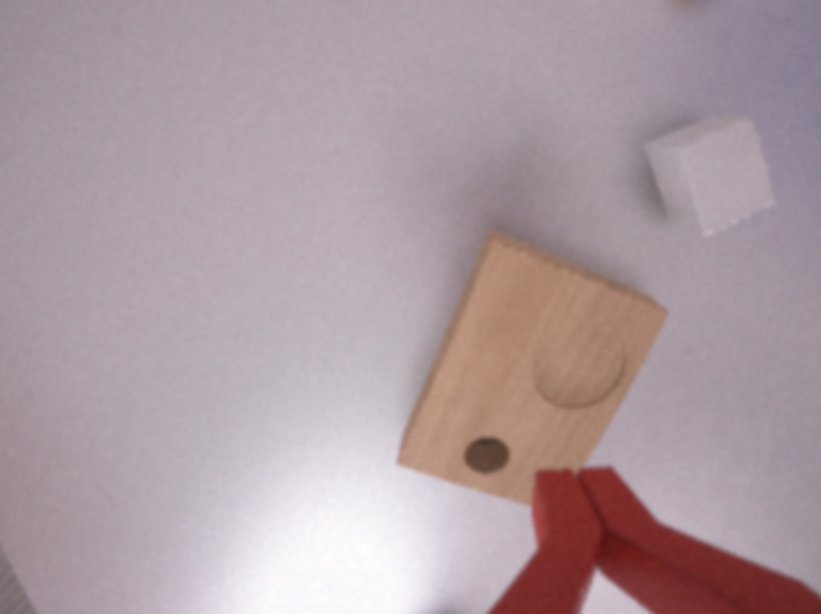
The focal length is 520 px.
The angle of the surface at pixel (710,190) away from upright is 89°.
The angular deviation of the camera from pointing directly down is 19°.
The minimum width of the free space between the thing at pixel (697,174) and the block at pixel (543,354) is 3.4 centimeters.
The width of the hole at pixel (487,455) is 2.0 centimeters.
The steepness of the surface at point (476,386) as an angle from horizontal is 0°.
